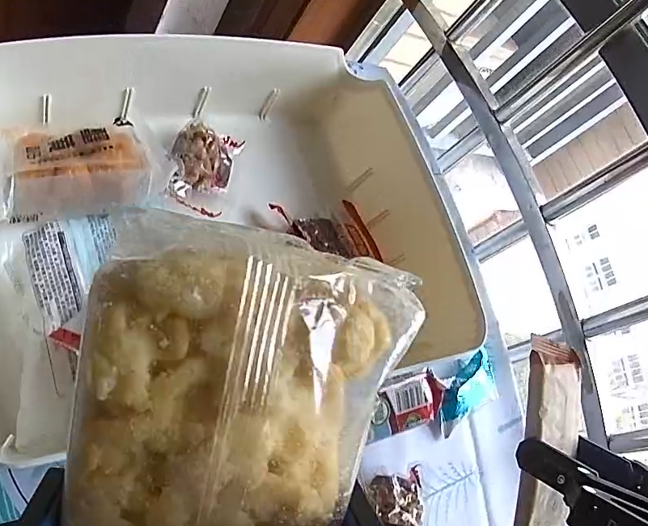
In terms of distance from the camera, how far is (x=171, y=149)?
0.356 metres

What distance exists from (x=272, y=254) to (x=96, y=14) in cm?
90.1

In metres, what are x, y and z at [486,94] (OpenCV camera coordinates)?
(0.191, -0.191, 0.522)

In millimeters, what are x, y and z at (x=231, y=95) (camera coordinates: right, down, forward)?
(-67, -136, 382)

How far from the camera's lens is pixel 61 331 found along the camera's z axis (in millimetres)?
234

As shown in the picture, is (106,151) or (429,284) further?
(429,284)

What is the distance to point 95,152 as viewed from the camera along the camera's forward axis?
0.898 feet

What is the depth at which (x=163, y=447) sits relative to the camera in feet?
0.265

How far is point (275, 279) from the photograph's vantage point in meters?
0.088

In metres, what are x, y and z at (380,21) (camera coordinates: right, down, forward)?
(0.097, -0.339, 0.643)

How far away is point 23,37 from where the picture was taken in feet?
2.401

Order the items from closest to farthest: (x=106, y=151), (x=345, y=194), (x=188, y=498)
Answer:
1. (x=188, y=498)
2. (x=106, y=151)
3. (x=345, y=194)

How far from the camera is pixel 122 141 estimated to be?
0.288 m

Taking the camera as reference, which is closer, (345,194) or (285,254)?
(285,254)

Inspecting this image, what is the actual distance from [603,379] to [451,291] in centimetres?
22.9

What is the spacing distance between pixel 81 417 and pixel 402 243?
1.086 feet

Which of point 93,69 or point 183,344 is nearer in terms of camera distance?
point 183,344

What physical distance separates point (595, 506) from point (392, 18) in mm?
634

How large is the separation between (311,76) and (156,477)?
1.208ft

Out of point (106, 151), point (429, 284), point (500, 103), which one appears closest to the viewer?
point (106, 151)

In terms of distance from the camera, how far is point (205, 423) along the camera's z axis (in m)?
0.082

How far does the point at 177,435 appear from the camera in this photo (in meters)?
0.081

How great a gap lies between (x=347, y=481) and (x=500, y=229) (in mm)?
516
